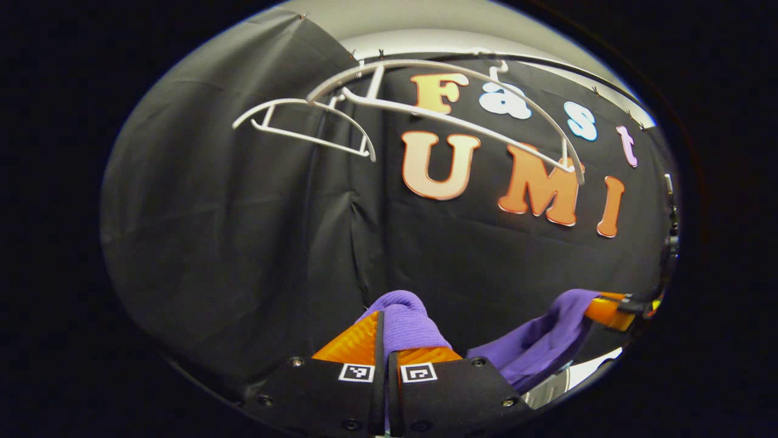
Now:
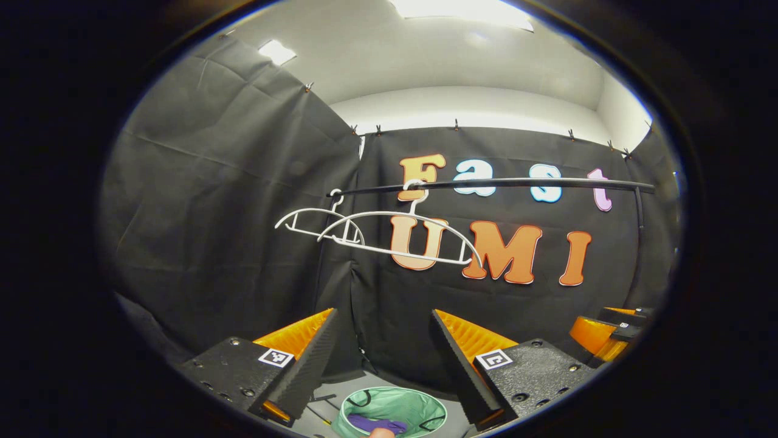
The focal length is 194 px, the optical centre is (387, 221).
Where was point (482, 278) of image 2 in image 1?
[521, 213]
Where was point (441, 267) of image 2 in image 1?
[471, 197]
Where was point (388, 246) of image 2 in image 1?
[399, 170]
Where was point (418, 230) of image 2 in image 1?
[440, 148]
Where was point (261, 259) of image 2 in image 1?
[228, 194]
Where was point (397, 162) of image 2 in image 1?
[408, 79]
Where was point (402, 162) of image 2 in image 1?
[414, 78]
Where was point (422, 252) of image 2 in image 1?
[446, 176]
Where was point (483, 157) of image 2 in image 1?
[512, 83]
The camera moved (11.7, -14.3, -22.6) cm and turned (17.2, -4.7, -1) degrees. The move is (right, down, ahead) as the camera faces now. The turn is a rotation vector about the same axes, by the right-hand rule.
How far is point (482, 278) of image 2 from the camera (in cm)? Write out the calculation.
Same point in image 1: (521, 213)
Lens distortion: too large to triangulate
Depth by eye: about 76.4 cm
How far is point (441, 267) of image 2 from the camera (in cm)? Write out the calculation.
Same point in image 1: (471, 197)
Lens distortion: too large to triangulate
Depth by eye: about 87.2 cm
